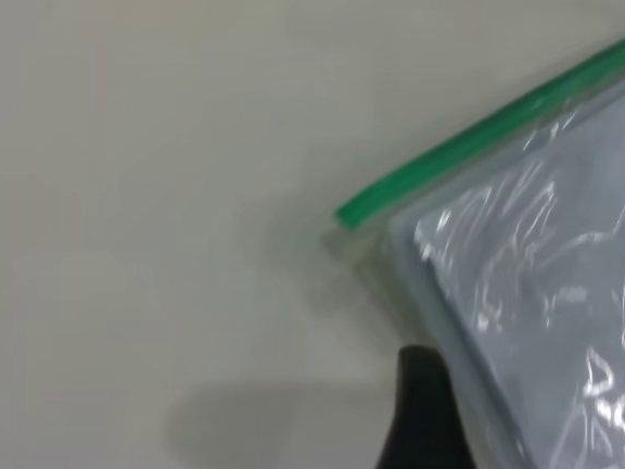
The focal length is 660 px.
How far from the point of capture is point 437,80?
0.240 m

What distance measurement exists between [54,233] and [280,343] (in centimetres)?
8.2

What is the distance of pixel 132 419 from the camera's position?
0.205 meters

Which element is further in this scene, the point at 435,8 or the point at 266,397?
the point at 435,8

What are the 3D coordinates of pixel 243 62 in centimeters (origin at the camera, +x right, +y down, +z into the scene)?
(-2.5, -6.2, 24.0)

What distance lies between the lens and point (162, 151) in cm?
22.9

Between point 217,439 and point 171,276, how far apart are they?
2.11 inches

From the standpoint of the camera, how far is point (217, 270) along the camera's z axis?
21.8cm

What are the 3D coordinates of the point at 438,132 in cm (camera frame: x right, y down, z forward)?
(4.5, -3.6, 23.4)

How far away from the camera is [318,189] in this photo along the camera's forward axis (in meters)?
0.227

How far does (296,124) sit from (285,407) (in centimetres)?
9.7

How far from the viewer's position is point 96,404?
206mm

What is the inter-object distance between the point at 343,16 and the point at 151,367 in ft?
0.464

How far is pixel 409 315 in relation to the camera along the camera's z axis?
0.709ft

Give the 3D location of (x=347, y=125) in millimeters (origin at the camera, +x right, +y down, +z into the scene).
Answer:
(12, -39, 234)

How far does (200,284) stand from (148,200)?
0.034 meters

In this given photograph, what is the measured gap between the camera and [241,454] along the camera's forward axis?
203 millimetres

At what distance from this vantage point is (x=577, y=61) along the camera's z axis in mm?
242

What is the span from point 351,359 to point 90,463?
8.4 cm
